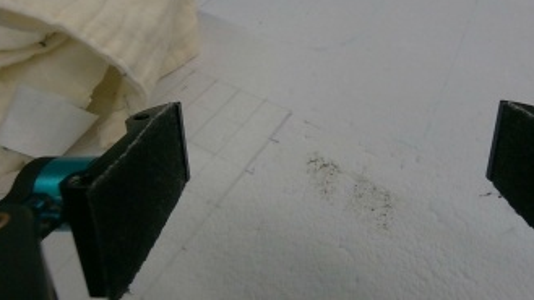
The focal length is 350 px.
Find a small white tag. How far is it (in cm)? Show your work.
Pixel: (43, 125)
Endpoints: (31, 155), (60, 97)
Size in pixels = √((60 - 31)² + (155 - 97)²) = 65 px
Actual size ≈ 3.1 cm
Distance from the camera = focal length × actual size / size in pixels = 350 × 3.1 / 65 = 16.7 cm
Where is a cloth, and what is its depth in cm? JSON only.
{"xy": [77, 28], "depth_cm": 15.5}
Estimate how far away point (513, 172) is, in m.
0.088
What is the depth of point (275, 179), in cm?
18.1
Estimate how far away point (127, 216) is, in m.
0.070
